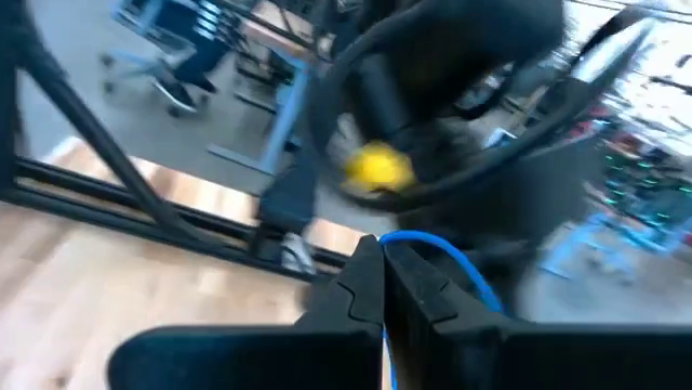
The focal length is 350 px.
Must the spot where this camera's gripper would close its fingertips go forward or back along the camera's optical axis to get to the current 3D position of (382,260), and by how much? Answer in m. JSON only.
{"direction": "back", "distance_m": 0.024}

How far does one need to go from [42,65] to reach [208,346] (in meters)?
0.483

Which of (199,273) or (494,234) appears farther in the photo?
(199,273)

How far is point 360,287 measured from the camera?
0.228ft

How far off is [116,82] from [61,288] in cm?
233.0

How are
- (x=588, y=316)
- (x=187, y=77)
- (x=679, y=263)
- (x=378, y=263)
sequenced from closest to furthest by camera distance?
(x=378, y=263) → (x=187, y=77) → (x=588, y=316) → (x=679, y=263)

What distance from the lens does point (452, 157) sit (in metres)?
0.180

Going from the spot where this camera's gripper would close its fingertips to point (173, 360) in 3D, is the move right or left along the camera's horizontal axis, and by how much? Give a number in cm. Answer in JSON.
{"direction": "left", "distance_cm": 2.7}

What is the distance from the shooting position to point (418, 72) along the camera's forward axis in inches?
7.09

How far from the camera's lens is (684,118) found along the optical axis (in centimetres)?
304.4

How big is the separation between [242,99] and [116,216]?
2575 millimetres

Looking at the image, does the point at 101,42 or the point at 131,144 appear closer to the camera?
the point at 131,144

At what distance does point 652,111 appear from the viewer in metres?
3.135

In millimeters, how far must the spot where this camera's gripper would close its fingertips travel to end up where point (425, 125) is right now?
102

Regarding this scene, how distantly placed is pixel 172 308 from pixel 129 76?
2.488m

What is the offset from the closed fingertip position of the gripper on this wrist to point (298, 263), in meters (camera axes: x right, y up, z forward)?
(-0.086, -0.097, 0.460)

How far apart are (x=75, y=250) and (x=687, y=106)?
169.84 inches

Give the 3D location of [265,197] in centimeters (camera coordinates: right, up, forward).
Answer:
(-11.1, -0.7, 48.5)

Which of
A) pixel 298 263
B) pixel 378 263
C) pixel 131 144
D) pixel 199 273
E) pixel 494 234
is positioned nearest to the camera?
pixel 378 263

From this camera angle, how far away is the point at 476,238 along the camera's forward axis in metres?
0.179

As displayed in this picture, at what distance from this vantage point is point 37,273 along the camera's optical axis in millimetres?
396

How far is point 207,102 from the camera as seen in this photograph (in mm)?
2583

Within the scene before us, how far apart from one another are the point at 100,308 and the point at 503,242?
0.441 meters

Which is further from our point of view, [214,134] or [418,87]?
[214,134]

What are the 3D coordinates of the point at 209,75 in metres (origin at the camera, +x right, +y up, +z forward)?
(-0.886, 0.765, 2.262)

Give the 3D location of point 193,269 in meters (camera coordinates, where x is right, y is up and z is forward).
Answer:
(-0.218, -0.110, 0.497)

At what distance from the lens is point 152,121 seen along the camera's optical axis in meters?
2.110
